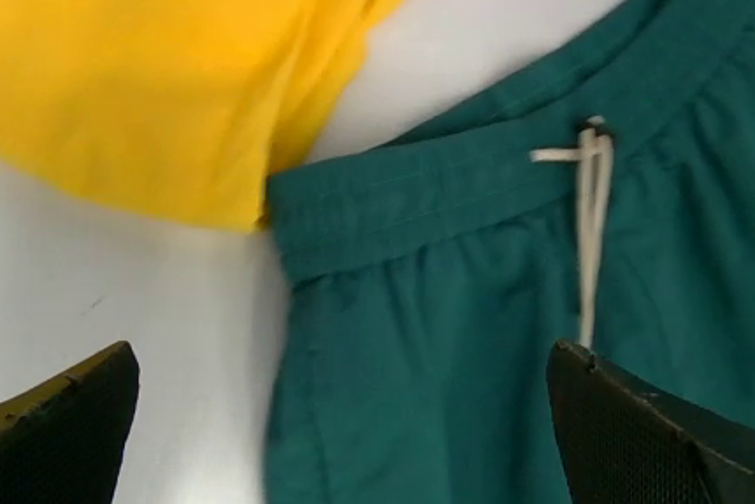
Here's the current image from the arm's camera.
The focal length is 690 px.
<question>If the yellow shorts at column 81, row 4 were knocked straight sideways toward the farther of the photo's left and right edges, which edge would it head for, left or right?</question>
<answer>right</answer>
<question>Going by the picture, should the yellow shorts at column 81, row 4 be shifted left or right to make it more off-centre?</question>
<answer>left</answer>
